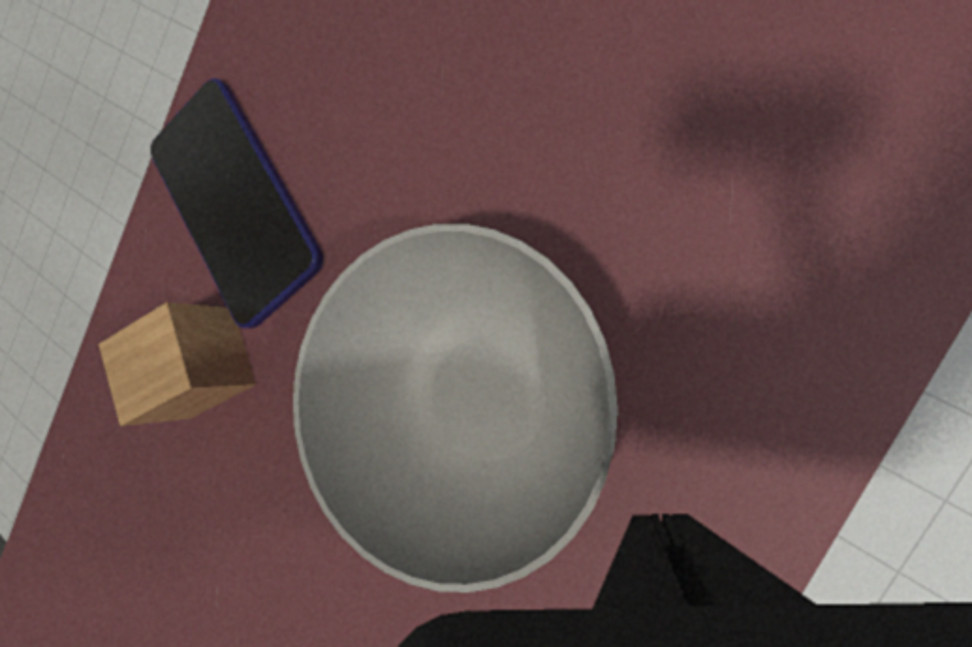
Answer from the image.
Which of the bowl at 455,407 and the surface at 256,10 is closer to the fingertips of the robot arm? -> The bowl.
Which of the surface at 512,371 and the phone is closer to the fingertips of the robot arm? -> The surface at 512,371.
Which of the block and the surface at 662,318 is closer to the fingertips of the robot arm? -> The surface at 662,318.
